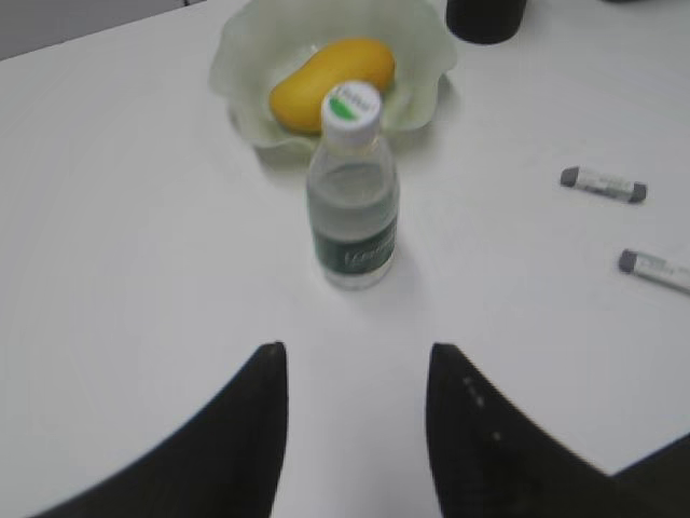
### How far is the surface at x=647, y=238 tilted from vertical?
90 deg

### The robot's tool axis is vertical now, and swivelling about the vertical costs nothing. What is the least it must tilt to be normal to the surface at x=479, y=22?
90 deg

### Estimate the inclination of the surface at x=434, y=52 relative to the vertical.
43 deg

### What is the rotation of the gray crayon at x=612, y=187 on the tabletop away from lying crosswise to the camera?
20 deg

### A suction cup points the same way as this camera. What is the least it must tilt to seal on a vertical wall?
62 deg

